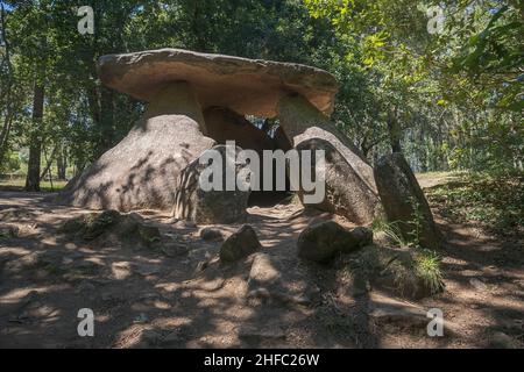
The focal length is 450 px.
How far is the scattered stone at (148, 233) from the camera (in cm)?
502.7
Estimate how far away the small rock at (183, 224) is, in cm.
594.5
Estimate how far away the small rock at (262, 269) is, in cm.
376.8
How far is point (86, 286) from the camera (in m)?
3.981
